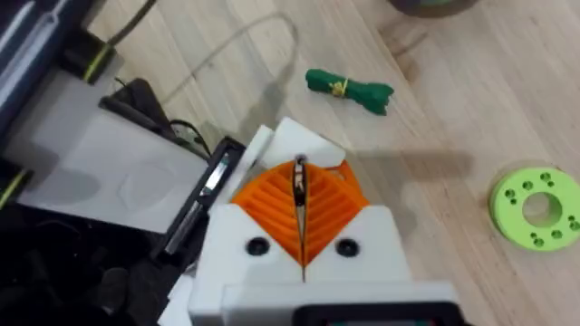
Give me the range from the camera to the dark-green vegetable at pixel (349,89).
about 37.9 centimetres

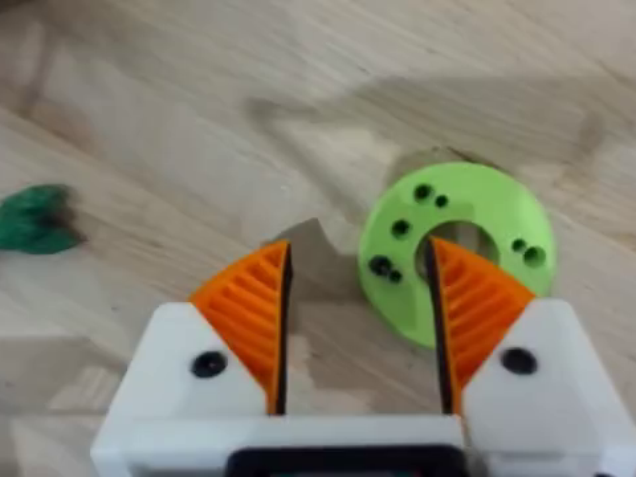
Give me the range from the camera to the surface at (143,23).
about 23.9 centimetres

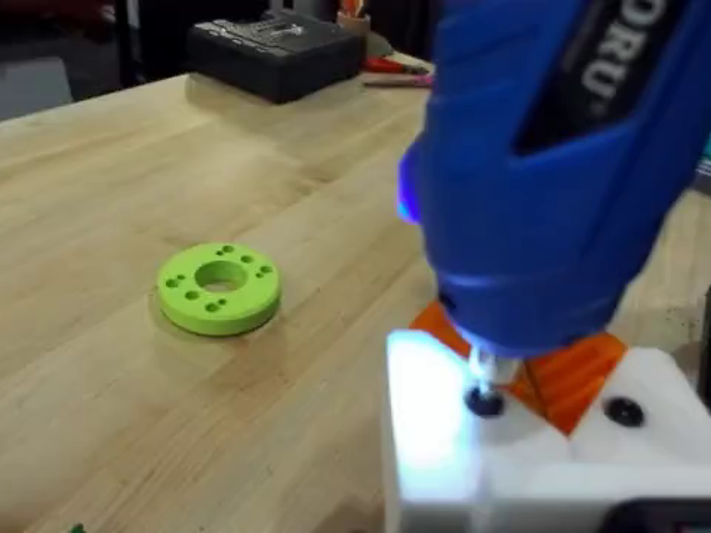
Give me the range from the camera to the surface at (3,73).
about 132.9 centimetres

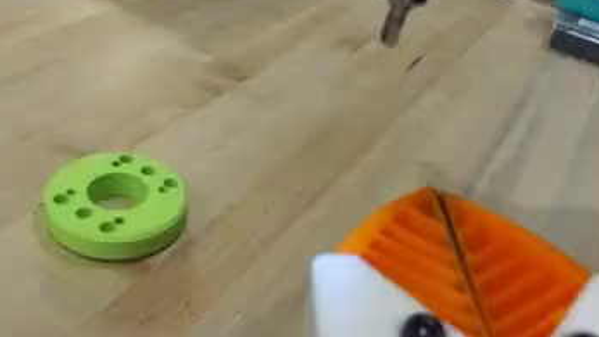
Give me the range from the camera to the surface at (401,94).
about 61.7 centimetres

